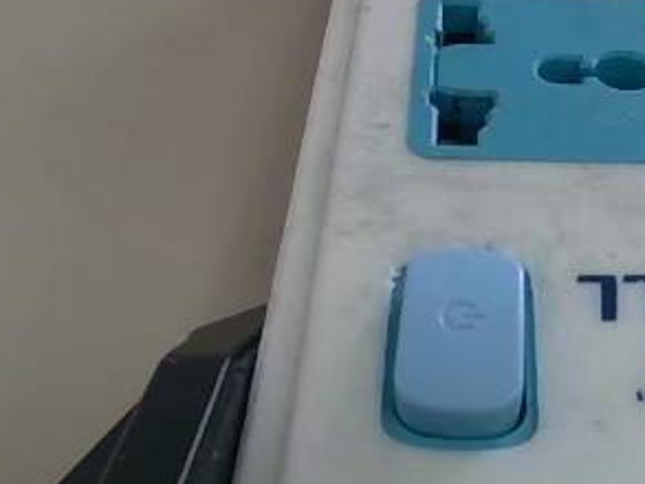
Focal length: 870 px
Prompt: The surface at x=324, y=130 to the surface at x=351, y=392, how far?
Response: roughly 3.7 centimetres

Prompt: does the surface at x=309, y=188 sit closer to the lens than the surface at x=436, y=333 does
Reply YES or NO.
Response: NO

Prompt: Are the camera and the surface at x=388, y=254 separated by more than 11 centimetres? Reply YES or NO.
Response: NO

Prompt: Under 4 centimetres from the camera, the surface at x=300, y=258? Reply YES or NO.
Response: NO

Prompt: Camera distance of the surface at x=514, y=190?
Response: roughly 8.8 centimetres

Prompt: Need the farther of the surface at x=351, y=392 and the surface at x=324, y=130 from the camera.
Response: the surface at x=324, y=130

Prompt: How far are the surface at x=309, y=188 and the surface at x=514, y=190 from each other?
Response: roughly 2.1 centimetres

